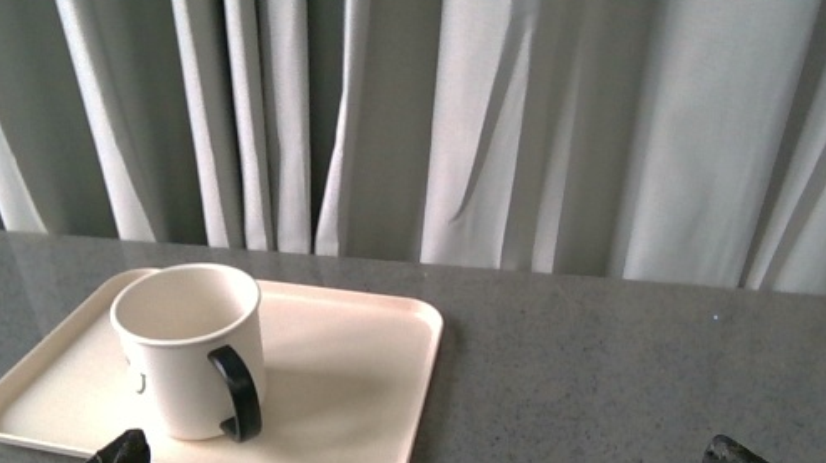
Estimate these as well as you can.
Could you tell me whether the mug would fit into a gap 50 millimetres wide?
Nope.
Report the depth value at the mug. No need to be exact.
462 millimetres.
